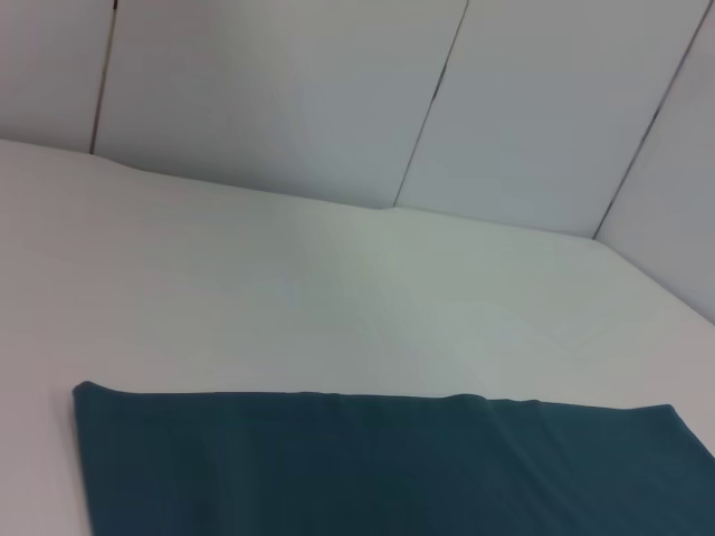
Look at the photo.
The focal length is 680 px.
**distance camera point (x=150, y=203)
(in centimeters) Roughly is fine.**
Seen from the camera, point (x=150, y=203) lies at a depth of 71 cm.

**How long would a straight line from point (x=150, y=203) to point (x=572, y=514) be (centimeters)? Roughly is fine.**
Point (x=150, y=203) and point (x=572, y=514) sit about 50 cm from each other.

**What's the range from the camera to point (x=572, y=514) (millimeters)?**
From the lens, point (x=572, y=514) is about 476 mm away.

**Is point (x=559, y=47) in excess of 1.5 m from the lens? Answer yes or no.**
no

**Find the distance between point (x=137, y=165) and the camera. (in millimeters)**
The z-distance from the camera to point (x=137, y=165) is 791 mm.

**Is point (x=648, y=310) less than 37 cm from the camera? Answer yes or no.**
no

